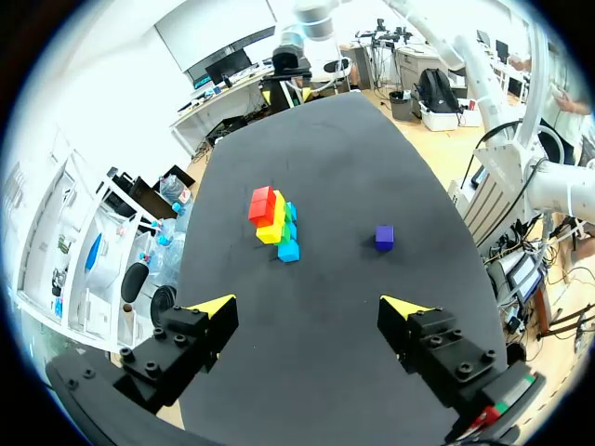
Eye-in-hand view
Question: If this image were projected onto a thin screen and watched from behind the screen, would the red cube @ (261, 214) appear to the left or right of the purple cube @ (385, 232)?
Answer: right

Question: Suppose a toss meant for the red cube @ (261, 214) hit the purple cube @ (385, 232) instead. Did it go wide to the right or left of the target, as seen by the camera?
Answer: right

